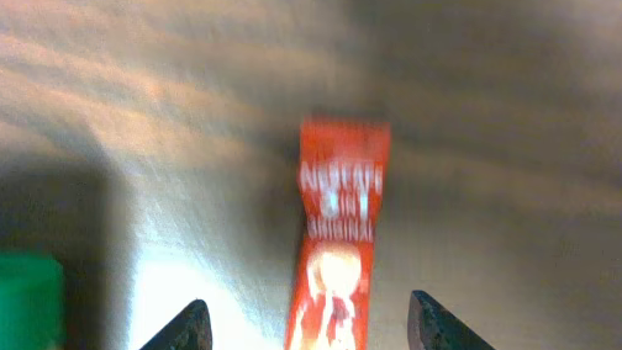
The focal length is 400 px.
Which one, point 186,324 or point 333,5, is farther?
point 333,5

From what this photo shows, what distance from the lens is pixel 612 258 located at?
0.167 m

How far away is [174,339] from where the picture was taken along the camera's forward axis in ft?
0.237

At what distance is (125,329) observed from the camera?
0.456 feet

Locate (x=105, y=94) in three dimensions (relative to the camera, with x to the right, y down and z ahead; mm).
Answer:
(-74, -29, 142)

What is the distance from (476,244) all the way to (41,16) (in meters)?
0.183

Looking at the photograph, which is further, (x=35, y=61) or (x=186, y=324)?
(x=35, y=61)

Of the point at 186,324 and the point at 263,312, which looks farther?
the point at 263,312

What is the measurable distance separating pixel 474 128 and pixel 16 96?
0.560 feet

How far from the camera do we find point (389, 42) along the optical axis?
0.158m

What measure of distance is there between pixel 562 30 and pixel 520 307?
115 mm

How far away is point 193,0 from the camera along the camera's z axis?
0.486 feet

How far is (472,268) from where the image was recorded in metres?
0.158

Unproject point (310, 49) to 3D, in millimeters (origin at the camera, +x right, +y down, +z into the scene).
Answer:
(0, -48, 153)

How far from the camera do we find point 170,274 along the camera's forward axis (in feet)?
0.466

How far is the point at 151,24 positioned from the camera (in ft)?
0.477

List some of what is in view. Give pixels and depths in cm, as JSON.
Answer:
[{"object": "stick", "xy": [335, 260], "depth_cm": 13.9}]

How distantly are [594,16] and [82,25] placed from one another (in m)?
0.204
